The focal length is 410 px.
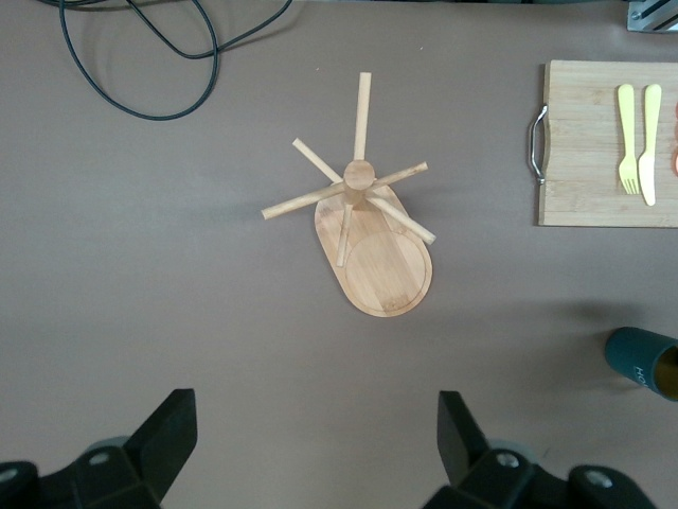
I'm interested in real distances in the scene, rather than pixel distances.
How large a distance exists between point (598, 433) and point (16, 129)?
99.7 centimetres

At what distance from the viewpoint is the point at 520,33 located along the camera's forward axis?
60.2 cm

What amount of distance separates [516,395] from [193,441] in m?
0.605

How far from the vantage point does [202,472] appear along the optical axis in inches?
24.94

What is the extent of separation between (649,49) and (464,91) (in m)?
0.283

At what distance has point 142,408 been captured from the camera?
625 mm

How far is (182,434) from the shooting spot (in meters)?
0.140

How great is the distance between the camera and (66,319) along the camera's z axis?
24.14 inches

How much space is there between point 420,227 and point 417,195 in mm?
262

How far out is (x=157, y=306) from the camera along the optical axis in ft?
2.019

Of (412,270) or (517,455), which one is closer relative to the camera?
(517,455)

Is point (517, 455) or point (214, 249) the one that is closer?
point (517, 455)

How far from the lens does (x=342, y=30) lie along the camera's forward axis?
1.959 feet

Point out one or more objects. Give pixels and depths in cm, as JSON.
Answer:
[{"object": "rack", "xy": [359, 182], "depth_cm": 32.3}]

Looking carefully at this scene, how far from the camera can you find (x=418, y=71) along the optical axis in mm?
603

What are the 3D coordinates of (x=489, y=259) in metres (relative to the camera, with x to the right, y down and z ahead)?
(0.224, 0.000, 0.623)

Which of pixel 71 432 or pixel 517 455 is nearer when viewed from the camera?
pixel 517 455

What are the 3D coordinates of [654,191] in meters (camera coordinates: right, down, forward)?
(0.462, -0.100, 0.603)
